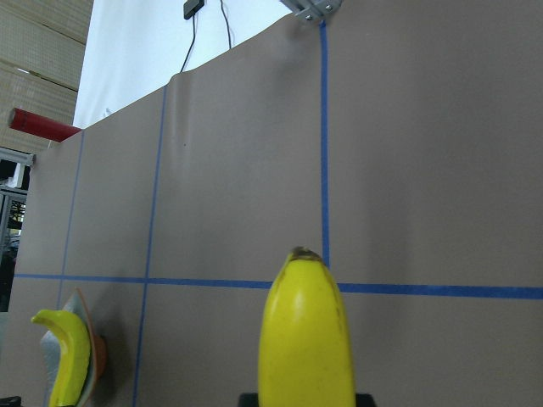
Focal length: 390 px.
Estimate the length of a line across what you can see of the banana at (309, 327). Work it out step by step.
True size ≈ 3.3 cm
Edges: (261, 327), (347, 327)
Size in pixels = 347 - 261 = 86 px
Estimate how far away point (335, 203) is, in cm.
47.4
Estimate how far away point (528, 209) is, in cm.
33.8
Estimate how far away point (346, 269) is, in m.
0.447
